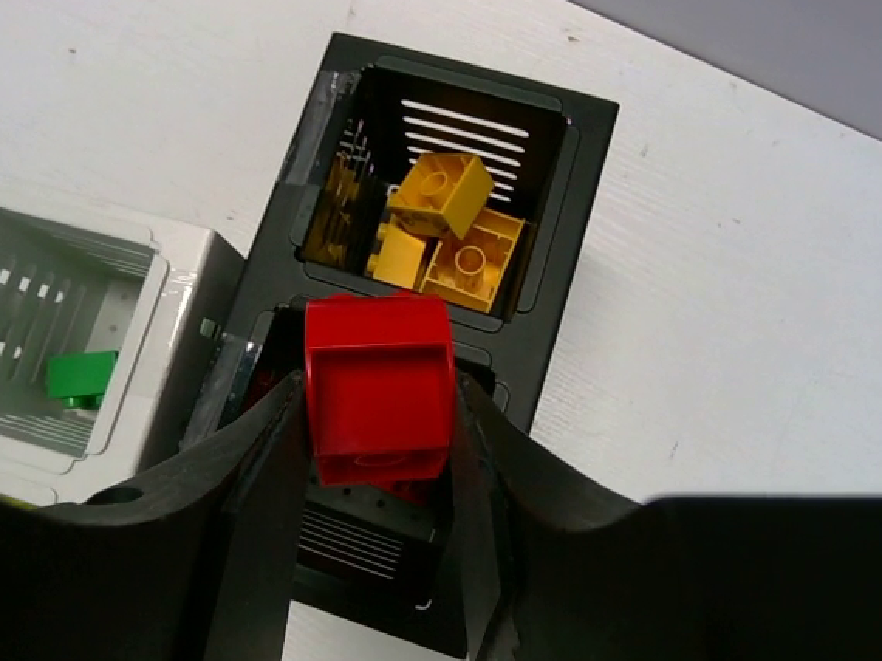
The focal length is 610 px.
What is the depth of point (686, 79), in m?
0.349
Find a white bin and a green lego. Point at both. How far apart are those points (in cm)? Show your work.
White bin: pixel (34, 273), depth ≈ 25.6 cm
Green lego: pixel (76, 376), depth ≈ 27.3 cm
Gap in the image plane ≈ 4.7 cm
Depth gap = 27.3 - 25.6 = 1.7 cm
Distance = √(gap in the image plane² + depth gap²) = √(4.7² + 1.7²) = 5.0 cm
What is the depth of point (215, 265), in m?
0.216
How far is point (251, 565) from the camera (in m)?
0.085
